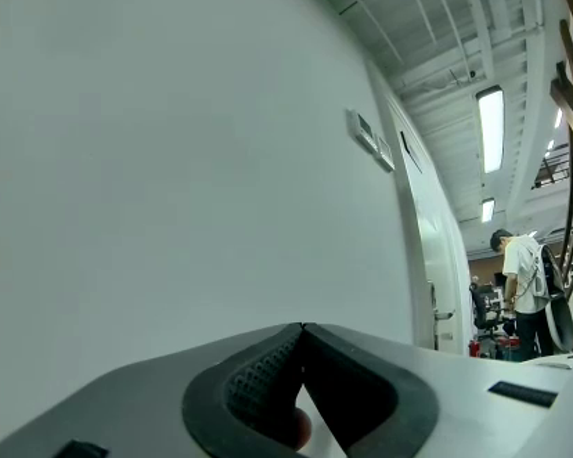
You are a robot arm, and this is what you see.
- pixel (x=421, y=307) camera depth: 50cm
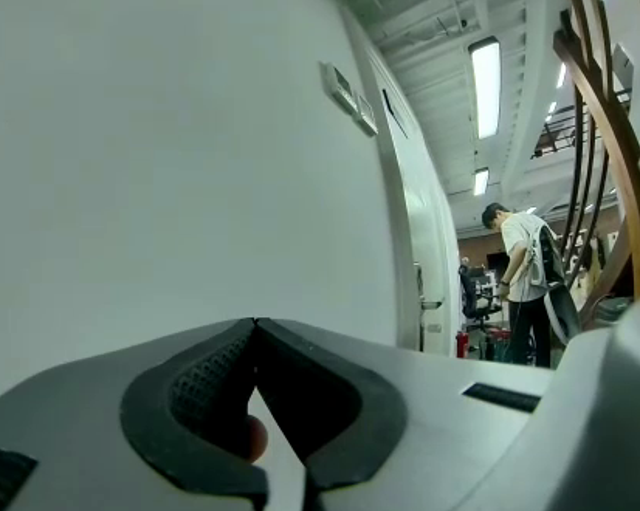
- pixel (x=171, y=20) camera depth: 12cm
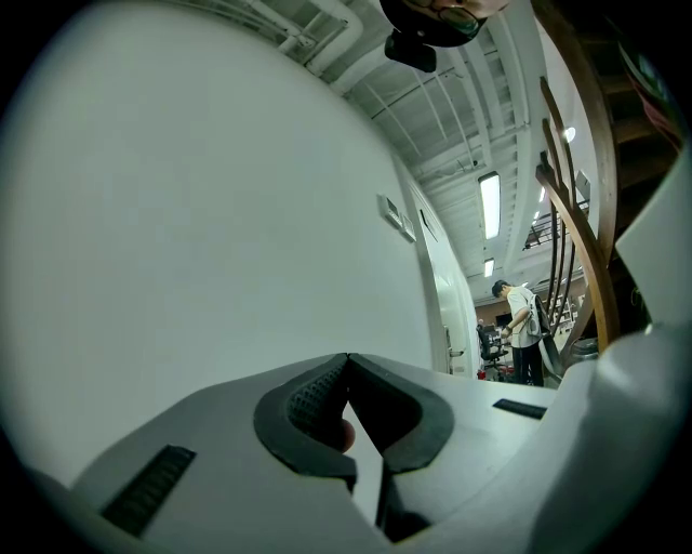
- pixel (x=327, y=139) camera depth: 34cm
